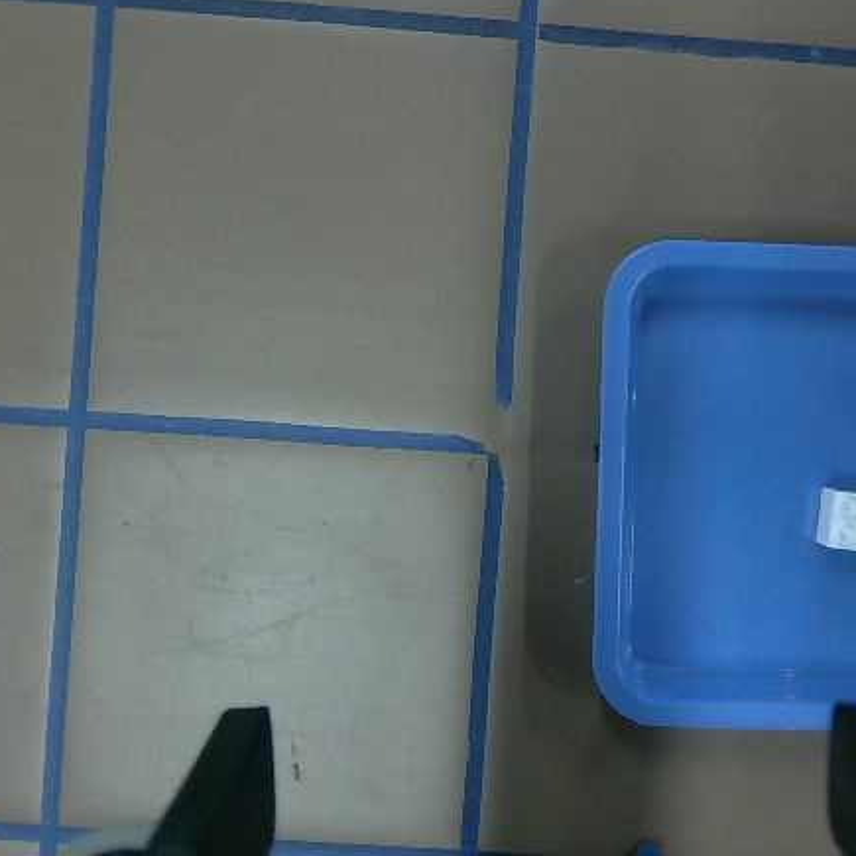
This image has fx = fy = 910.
For the fingers to point straight at the blue tray at pixel (776, 372), how much horizontal and vertical travel is needed? Roughly is fine. Reply in plain English.
Roughly 6in right and 1in up.

How far past the fingertips, in the pointing direction, is the blue tray at pixel (776, 372)? Roughly is fine. Reply in plain English.
15in ahead.

